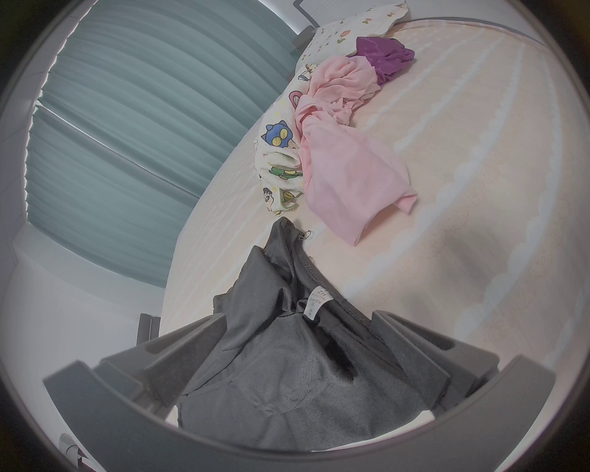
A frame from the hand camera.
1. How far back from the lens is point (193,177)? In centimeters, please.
That's 125.5 centimeters.
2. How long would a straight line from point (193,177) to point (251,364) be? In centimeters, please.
Close to 156.6 centimeters.
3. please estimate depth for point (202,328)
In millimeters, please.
65 millimeters.
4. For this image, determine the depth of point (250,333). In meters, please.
Estimated at 0.164 meters.
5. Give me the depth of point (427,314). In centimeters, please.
Estimated at 8.3 centimeters.
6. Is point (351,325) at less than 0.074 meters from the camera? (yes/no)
no
